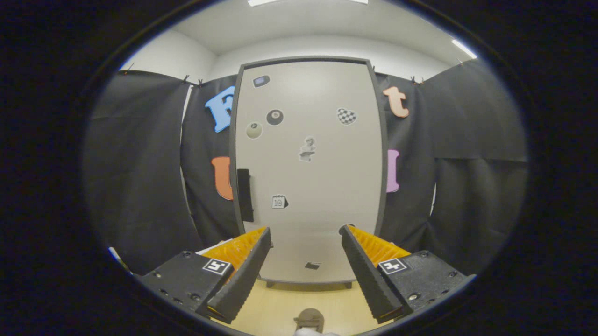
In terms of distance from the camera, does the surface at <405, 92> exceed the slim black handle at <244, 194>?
yes

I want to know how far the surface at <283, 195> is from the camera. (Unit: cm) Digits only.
36.7

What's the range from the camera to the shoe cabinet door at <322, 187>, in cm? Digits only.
35.8

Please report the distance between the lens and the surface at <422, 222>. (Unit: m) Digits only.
0.794

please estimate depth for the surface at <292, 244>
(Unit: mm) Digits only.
380

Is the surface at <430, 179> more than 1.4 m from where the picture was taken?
no

